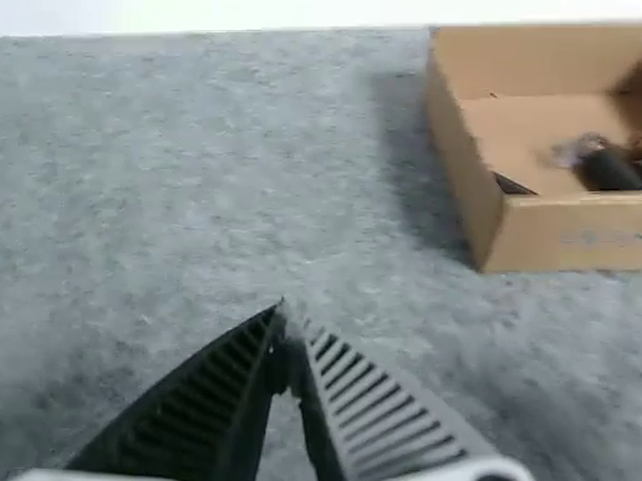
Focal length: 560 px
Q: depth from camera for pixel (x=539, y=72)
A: around 0.362m
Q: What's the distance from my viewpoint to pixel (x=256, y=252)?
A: around 0.275m
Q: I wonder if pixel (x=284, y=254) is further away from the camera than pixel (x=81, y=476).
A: yes
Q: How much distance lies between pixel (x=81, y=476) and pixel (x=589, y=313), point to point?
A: around 0.238m
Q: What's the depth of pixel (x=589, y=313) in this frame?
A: around 0.257m
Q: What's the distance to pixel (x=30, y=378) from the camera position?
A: around 0.232m
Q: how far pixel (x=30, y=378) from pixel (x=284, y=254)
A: around 0.121m
